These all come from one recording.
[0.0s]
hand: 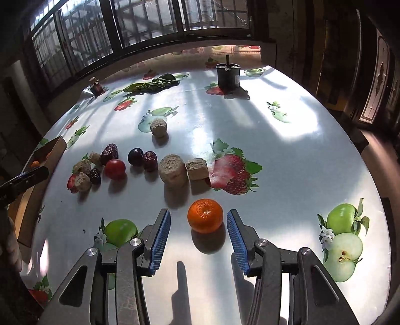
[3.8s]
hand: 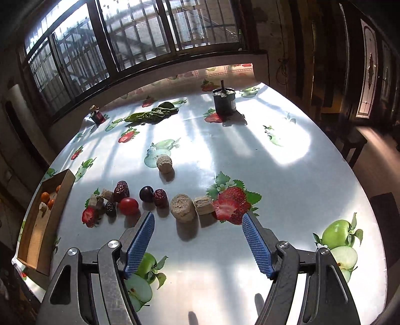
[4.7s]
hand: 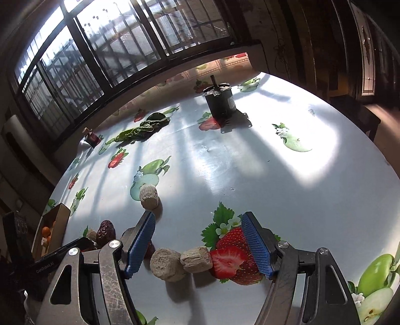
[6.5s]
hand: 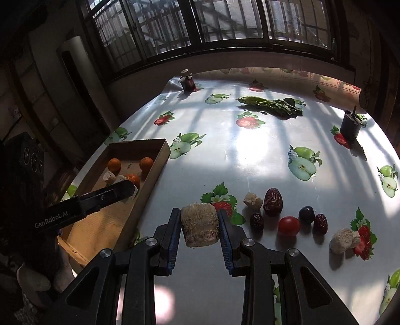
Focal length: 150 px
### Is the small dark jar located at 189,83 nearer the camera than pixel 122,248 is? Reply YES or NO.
NO

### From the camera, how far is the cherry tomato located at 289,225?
16.1 centimeters

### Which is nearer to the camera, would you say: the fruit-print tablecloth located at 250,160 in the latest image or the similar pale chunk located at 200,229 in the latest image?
the similar pale chunk

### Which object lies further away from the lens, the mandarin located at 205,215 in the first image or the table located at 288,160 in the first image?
the table

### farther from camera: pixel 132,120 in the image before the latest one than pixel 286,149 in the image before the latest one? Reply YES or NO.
YES

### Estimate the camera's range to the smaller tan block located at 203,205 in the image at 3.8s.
19.0 centimeters

